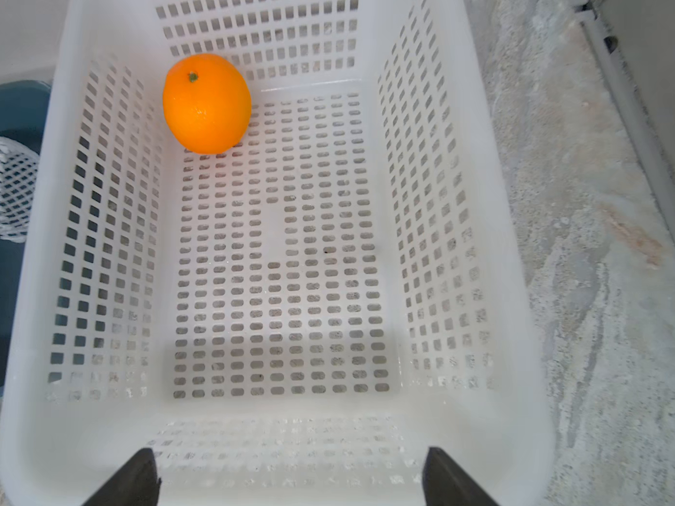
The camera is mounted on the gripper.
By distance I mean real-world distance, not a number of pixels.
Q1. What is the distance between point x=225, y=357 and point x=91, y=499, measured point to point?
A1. About 19.2 cm

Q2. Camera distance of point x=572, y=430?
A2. About 25.4 cm

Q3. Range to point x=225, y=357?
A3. About 24.8 cm

